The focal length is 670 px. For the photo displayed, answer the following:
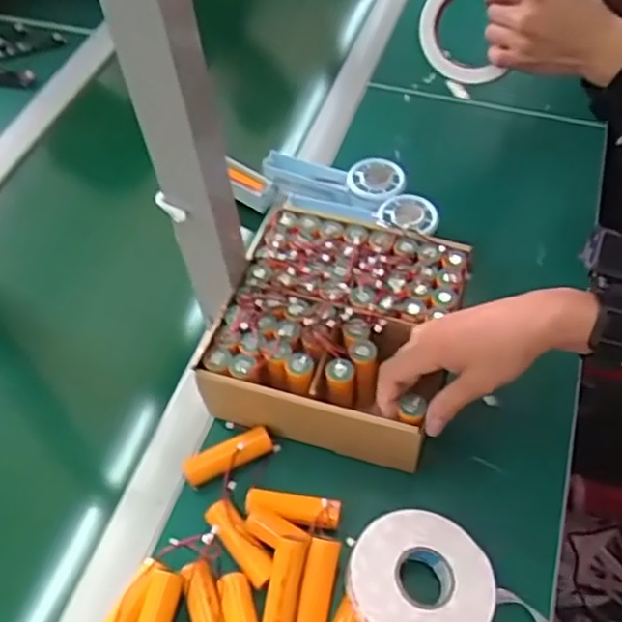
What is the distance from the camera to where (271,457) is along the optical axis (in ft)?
1.818

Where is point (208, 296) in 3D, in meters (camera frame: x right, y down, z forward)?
(-0.086, -0.011, 0.576)

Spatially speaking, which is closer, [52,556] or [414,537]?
[414,537]

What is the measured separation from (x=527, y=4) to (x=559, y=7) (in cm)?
2.8

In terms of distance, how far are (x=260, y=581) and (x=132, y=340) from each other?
1293 millimetres

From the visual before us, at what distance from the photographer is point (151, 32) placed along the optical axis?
0.396m

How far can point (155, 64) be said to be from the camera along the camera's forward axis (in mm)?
413

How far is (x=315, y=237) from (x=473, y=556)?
29.6 centimetres

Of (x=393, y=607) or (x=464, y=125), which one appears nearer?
(x=393, y=607)

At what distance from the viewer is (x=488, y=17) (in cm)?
65.7

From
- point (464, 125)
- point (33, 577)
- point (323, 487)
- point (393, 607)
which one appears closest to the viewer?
point (393, 607)

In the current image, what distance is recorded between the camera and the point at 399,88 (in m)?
0.866

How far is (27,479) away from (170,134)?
2.827 feet

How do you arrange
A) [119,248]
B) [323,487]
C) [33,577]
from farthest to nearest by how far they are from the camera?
1. [119,248]
2. [33,577]
3. [323,487]

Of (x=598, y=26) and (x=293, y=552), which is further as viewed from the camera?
(x=598, y=26)

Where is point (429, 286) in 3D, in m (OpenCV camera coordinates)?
(0.100, -0.020, 0.565)

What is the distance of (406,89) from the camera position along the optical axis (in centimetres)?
86.3

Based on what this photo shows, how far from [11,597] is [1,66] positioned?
2.618 ft

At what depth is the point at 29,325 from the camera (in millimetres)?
1600

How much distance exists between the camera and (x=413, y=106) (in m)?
0.876

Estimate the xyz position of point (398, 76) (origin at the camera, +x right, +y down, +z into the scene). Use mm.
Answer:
(112, -296, 865)

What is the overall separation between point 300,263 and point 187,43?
0.218m

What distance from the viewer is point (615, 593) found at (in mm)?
1164
